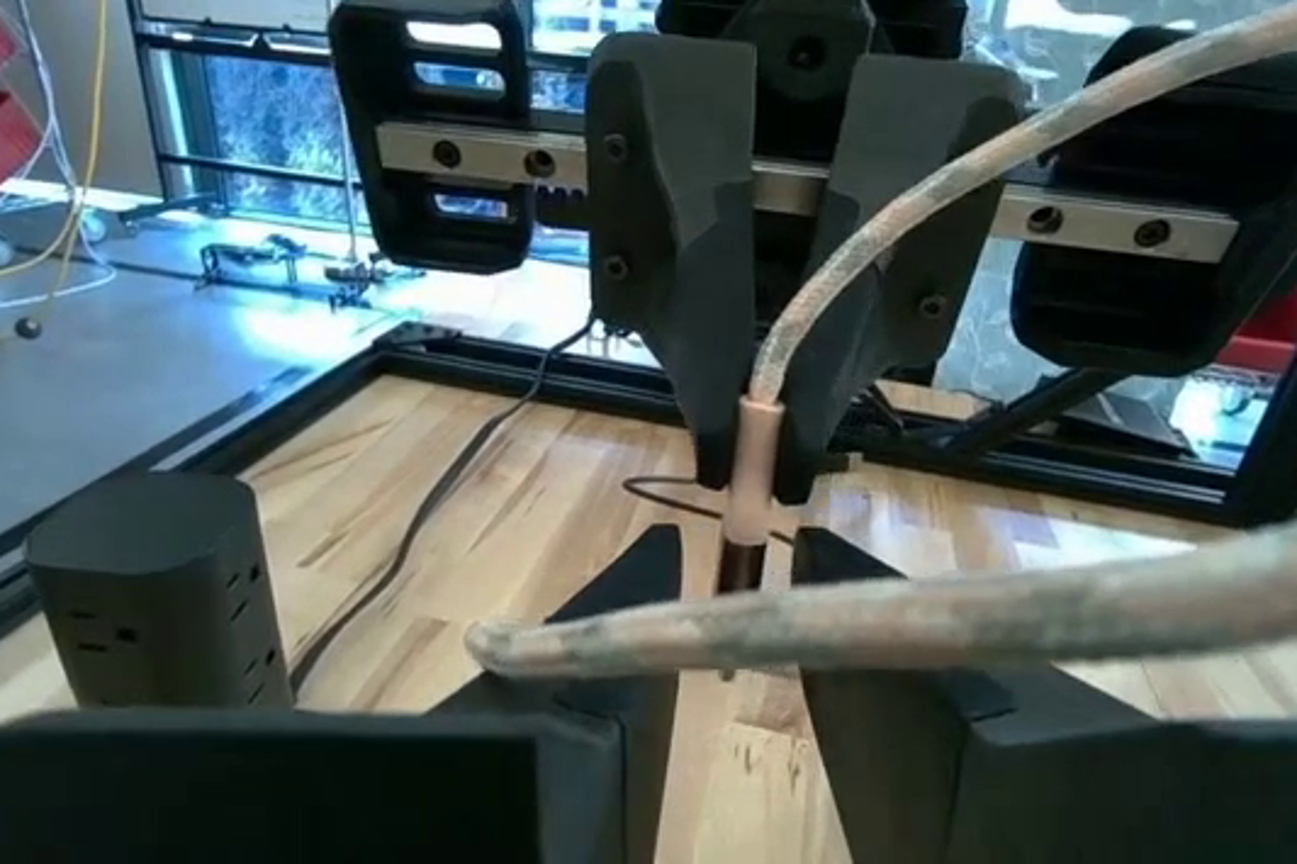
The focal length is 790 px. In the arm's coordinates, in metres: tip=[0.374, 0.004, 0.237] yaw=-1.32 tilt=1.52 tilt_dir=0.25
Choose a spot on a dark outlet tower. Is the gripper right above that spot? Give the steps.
Dark outlet tower: at (147, 599)
Where the gripper would land: below the image
Error right in the image ≈ -0.167 m
Error up in the image ≈ 0.114 m
Image right, in the arm's axes = (cos(yaw), sin(yaw)) = (cos(-1.32), sin(-1.32)) = (0.248, -0.969)
Image up, in the arm's axes = (-sin(yaw), cos(yaw)) = (0.969, 0.248)
Move = error right × image right + error up × image up = -0.167 × (0.248, -0.969) + 0.114 × (0.969, 0.248) = (0.069, 0.190) m
New position = tip + move = (0.374, 0.004) + (0.069, 0.190) = (0.443, 0.194) m
Length of the move = √(0.069² + 0.190²) = 0.202 m
Lined up (within 0.02 m)? 0.202 ≥ 0.02, so no
